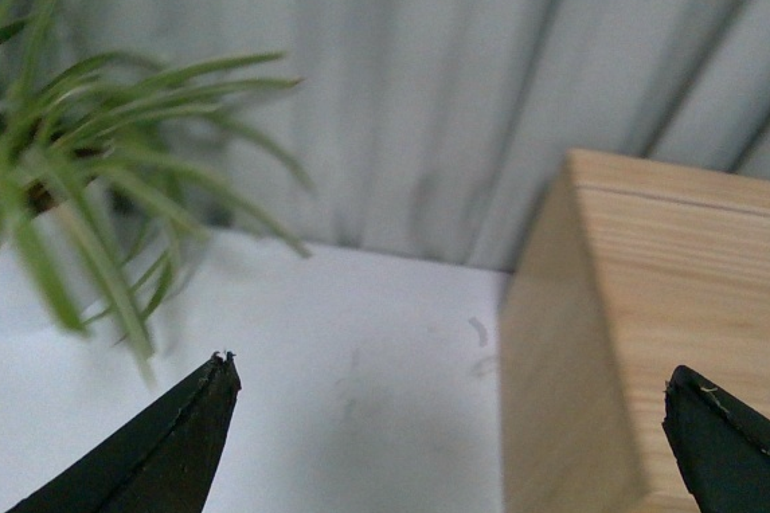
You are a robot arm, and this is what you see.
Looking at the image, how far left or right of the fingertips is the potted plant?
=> Left: 27.0 centimetres.
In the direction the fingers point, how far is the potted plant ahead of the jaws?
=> 32.0 centimetres.
